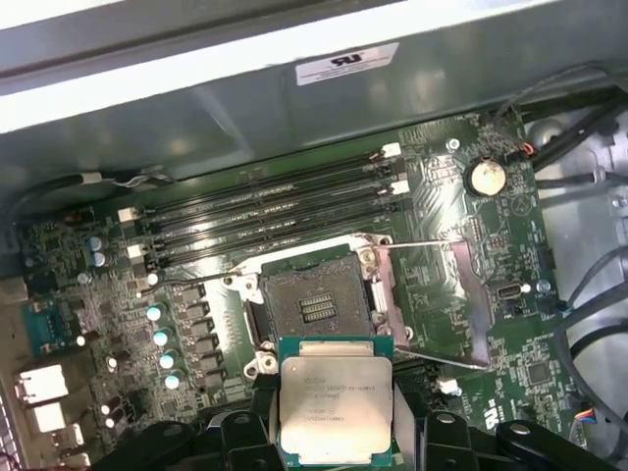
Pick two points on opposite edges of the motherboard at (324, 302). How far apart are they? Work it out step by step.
Actual size: about 30.9 cm
Edge pixels: (32, 344), (551, 270)
Size in the image = sqrt((551 - 32)^2 + (344 - 270)^2) = 524 px
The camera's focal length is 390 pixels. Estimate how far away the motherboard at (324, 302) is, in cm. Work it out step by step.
Depth = focal length * actual size / size in the image = 390 * 30.9 / 524 = 23.0 cm
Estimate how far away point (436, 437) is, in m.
0.10
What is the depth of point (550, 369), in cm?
23.8
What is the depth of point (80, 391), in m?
0.22
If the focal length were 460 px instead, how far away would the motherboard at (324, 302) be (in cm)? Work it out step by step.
Depth = focal length * actual size / size in the image = 460 * 30.9 / 524 = 27.1 cm
